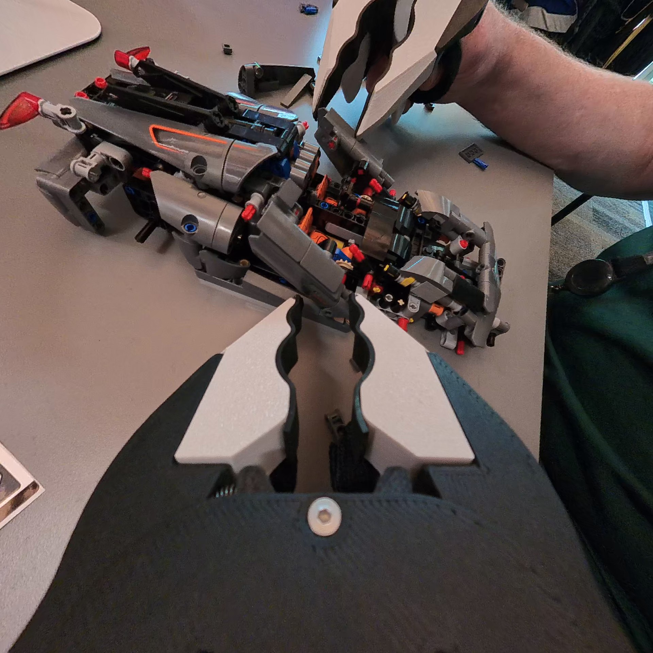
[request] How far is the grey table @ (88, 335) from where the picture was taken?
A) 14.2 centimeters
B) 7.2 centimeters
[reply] A)
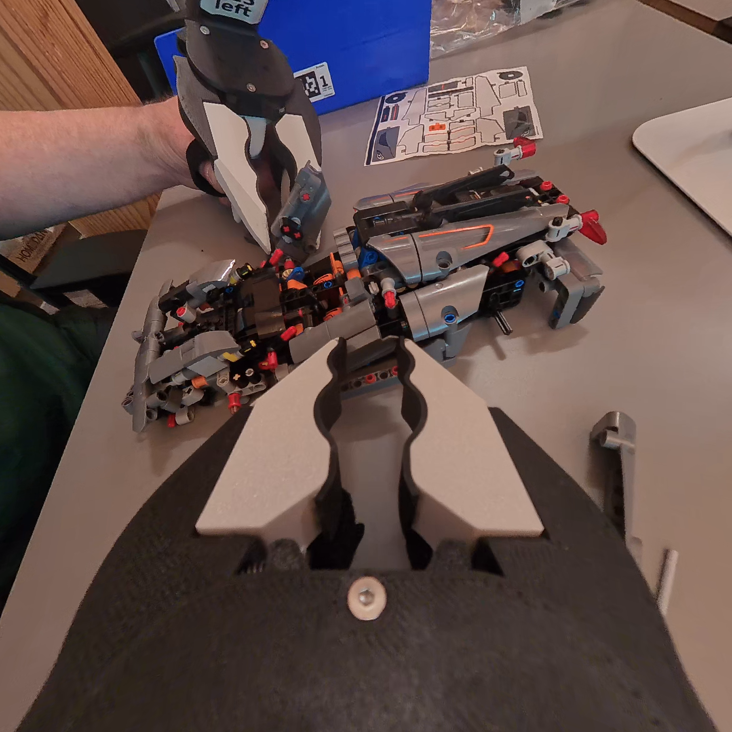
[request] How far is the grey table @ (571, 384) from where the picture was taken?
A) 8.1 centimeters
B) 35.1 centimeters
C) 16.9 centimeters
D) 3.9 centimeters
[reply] C)
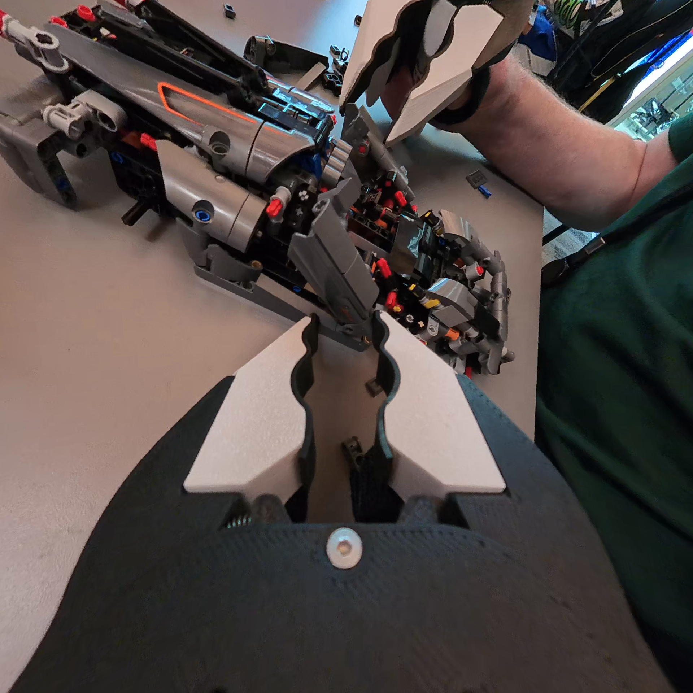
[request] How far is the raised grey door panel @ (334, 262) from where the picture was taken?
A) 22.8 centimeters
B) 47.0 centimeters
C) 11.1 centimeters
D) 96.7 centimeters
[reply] C)
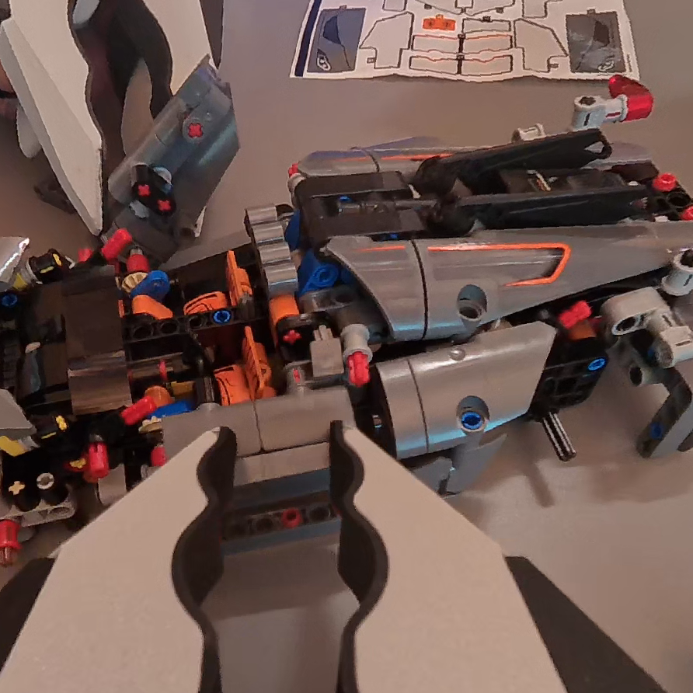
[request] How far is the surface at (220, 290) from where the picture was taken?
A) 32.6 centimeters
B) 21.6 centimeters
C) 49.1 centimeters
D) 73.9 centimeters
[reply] B)
